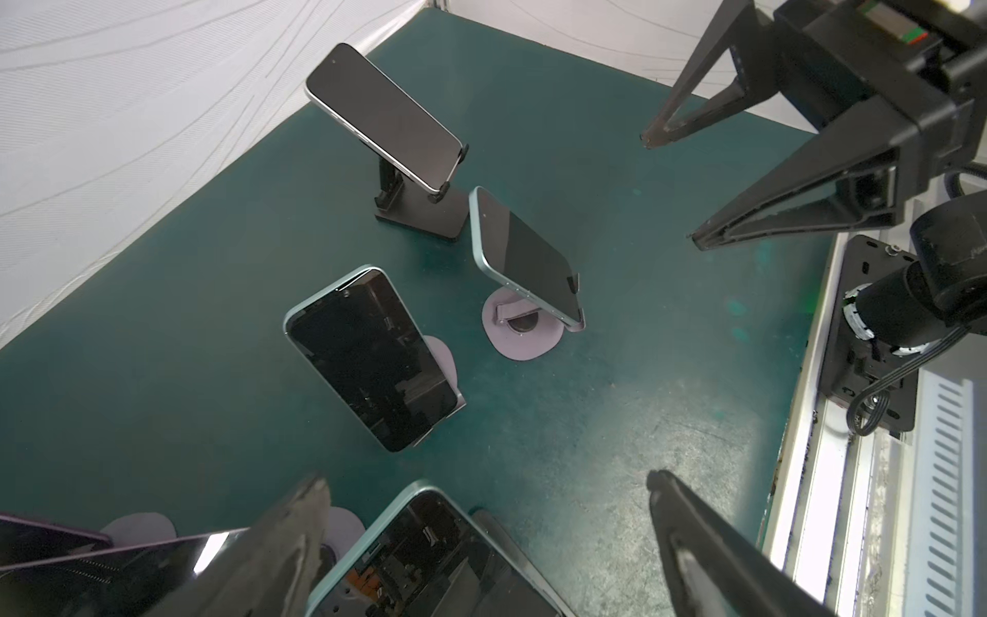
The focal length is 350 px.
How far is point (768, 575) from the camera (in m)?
0.06
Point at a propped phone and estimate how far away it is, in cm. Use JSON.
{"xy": [351, 328], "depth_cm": 23.3}
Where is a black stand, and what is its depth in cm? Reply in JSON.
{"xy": [437, 215], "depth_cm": 42.8}
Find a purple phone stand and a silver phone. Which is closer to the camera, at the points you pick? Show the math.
Purple phone stand: pixel (522, 328), depth ~ 36.1 cm
Silver phone: pixel (347, 86), depth ~ 32.1 cm
Compare the depths: 32.1 < 36.1
Answer: silver phone
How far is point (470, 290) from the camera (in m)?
0.39
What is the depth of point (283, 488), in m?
0.31
